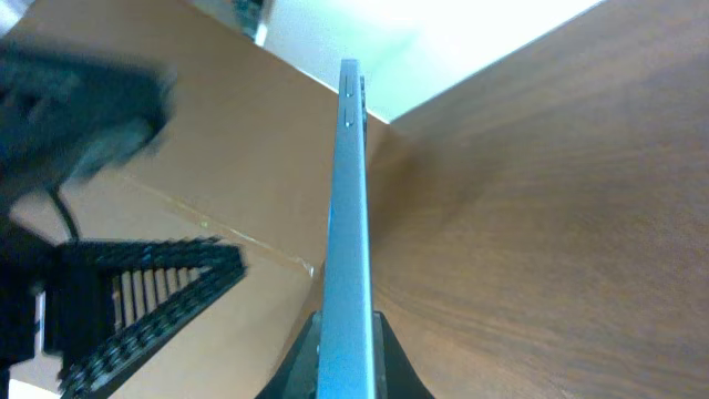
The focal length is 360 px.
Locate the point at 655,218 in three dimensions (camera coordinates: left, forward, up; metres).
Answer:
(-0.213, 0.250, -0.014)

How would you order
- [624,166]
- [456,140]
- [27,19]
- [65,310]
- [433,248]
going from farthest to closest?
[27,19] → [456,140] → [433,248] → [624,166] → [65,310]

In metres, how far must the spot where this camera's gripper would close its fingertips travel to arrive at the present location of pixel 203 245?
0.091

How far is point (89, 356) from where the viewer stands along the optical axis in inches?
5.23

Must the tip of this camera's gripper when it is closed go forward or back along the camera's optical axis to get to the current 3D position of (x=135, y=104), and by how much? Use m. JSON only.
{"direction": "back", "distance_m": 0.024}

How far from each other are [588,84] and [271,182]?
0.624 m

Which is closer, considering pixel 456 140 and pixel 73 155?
pixel 73 155

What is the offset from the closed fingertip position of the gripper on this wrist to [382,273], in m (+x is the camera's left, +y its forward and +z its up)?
(-0.049, 0.465, -0.081)

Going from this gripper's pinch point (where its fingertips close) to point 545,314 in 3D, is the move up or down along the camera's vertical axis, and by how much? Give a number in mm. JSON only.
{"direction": "down", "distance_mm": 58}

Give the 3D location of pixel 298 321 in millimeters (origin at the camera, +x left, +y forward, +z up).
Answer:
(113, 767, -264)

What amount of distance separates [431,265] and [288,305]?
0.439 metres

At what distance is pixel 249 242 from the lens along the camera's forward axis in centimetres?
78.4

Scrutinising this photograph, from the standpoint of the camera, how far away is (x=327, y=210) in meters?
0.848

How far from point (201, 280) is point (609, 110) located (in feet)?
1.228

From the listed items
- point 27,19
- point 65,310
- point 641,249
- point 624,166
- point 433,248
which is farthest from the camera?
point 27,19

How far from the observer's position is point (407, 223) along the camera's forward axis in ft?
1.874

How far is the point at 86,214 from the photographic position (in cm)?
69.6

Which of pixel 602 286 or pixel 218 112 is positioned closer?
pixel 602 286

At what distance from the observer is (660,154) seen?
27.0cm

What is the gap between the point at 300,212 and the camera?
82.7 cm

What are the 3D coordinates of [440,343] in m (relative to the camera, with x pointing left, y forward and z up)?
(-0.092, 0.373, -0.151)

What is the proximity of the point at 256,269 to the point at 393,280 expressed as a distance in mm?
377

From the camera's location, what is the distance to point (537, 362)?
271 millimetres

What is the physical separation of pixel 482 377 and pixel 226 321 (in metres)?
0.591

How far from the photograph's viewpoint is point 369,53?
0.707 metres

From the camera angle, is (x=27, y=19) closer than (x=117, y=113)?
No

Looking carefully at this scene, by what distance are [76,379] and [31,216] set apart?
0.716 m
